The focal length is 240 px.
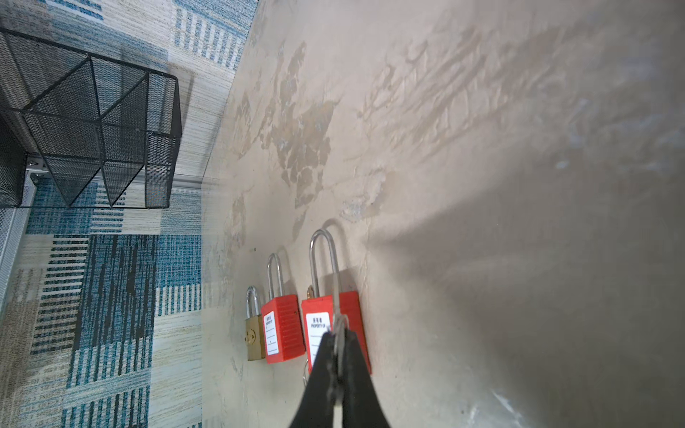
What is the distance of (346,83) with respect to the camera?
169 mm

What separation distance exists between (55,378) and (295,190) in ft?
2.353

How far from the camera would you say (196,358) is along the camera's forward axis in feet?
2.130

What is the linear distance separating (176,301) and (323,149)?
0.706m

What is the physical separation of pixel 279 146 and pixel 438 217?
0.199 meters

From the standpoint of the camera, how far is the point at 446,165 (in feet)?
0.351

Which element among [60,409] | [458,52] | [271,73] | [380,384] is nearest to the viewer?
[458,52]

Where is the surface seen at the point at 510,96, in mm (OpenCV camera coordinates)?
(63, -40, 89)

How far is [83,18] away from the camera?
36.6cm

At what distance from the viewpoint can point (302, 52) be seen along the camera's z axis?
22.6 cm

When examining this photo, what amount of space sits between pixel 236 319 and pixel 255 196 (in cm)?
18.4

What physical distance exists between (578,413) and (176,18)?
57.3 cm

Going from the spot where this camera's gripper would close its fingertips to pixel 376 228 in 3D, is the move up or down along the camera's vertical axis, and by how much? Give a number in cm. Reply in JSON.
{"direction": "up", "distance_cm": 4.1}

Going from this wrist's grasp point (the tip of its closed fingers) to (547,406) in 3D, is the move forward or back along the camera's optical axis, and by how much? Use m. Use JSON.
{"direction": "back", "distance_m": 0.018}

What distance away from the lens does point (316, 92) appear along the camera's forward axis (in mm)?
201

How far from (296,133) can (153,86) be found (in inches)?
16.25

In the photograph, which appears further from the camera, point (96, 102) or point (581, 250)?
point (96, 102)

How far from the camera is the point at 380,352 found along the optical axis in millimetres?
133

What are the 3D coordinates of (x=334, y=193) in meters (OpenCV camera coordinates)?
(-0.003, -0.012, 0.175)

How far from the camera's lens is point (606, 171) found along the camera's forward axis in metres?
0.069

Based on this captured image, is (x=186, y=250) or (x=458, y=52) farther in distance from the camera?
(x=186, y=250)

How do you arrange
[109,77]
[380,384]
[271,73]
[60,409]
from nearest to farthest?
1. [380,384]
2. [271,73]
3. [109,77]
4. [60,409]

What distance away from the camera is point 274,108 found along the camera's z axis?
27.5cm

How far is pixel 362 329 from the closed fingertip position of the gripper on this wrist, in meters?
0.055

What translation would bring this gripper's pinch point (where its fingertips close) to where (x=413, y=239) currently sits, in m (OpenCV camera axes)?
(0.038, -0.037, 0.025)

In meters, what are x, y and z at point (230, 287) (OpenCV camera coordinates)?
(-0.179, 0.118, 0.398)

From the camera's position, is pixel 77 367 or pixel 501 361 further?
pixel 77 367
